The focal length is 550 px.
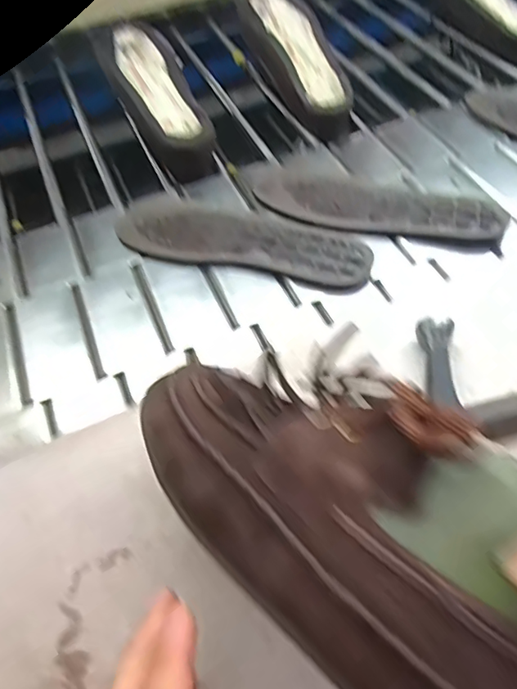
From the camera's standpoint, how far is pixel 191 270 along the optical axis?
55.0 cm

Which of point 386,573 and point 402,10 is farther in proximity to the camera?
point 402,10

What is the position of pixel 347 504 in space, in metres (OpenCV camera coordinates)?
(0.034, 0.060, 0.207)

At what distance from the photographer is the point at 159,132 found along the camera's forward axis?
62.8 centimetres

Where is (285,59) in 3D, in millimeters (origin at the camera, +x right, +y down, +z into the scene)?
(35, -367, 707)

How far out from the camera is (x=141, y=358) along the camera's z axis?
48.8 centimetres

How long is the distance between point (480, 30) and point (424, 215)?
1.433 ft

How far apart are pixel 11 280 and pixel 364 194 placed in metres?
0.381

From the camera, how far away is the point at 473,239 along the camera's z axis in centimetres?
55.0

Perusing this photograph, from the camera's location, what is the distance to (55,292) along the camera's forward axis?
1.774 feet

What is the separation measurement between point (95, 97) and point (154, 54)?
220mm

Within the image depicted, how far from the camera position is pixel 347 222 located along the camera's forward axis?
0.578 metres

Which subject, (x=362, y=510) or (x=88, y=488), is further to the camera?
(x=88, y=488)

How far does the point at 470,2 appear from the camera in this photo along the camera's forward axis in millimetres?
799

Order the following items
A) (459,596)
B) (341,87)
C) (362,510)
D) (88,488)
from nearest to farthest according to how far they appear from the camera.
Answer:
(459,596), (362,510), (88,488), (341,87)

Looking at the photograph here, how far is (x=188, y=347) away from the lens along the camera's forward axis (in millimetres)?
494

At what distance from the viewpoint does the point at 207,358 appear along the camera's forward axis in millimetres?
483

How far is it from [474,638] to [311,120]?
63.6cm

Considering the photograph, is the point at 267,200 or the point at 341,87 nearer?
the point at 267,200

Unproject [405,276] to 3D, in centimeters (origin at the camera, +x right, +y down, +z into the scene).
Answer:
(14.4, -6.6, 53.7)

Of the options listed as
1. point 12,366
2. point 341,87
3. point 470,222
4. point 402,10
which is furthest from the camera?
point 402,10

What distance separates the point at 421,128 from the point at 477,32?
26.6 centimetres

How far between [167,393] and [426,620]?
150 millimetres
